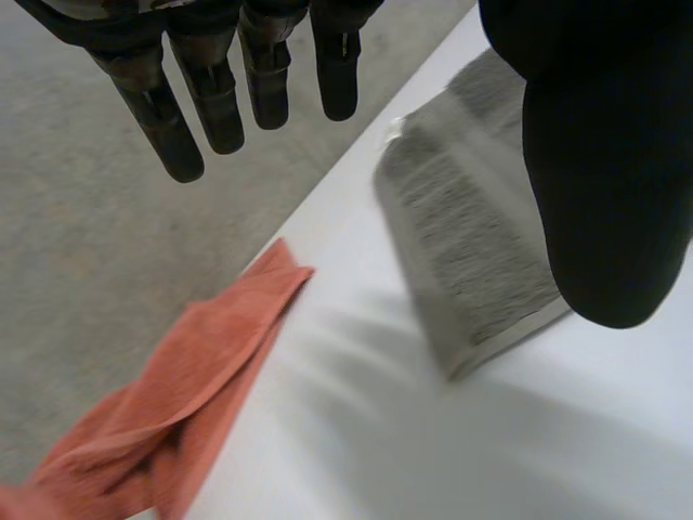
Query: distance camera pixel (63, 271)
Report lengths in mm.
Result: 465 mm
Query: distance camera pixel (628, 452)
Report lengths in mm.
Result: 129 mm
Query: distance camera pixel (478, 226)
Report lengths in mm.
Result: 260 mm
